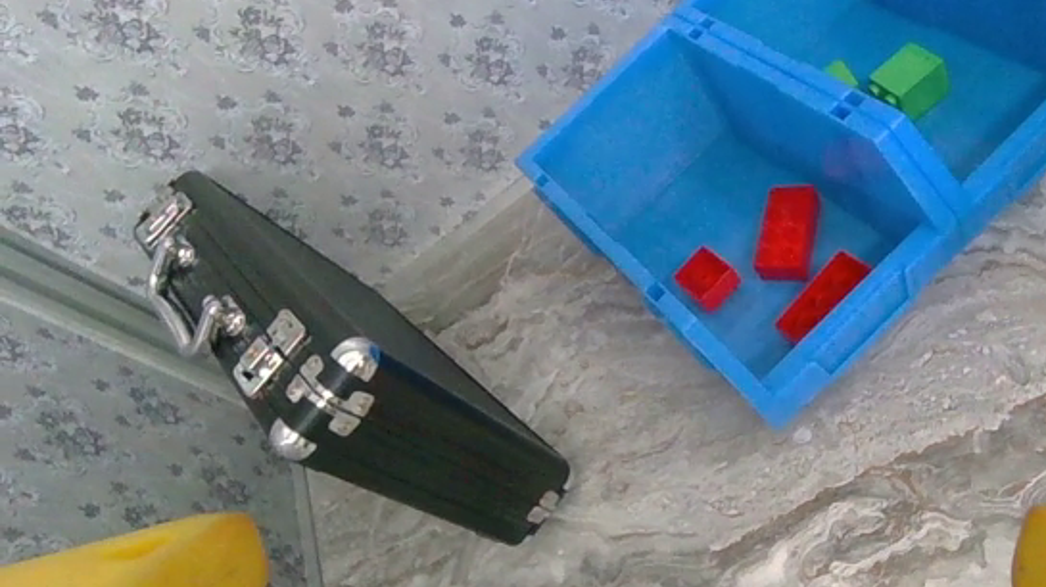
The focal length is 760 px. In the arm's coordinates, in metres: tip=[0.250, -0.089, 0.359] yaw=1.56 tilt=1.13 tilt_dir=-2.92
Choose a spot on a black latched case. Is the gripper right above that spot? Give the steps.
Black latched case: pixel (356, 398)
Spot straight below the gripper: below the picture
Gap right in the picture: about -0.210 m
Gap up in the picture: about 0.131 m
Picture right, in the arm's axes = (cos(yaw), sin(yaw)) = (cos(1.56), sin(1.56)) = (0.011, 1.000)
Picture up, in the arm's axes = (-sin(yaw), cos(yaw)) = (-1.000, 0.011)
Move = gap right * picture right + gap up * picture up = -0.210 * (0.011, 1.000) + 0.131 * (-1.000, 0.011) = (-0.133, -0.209) m
Goal = tip + move = (0.250, -0.089) + (-0.133, -0.209) = (0.117, -0.298) m
Length of the move = sqrt((-0.133)^2 + (-0.209)^2) = 0.248 m
Lined up (within 0.02 m)? 0.248 >= 0.02, so no
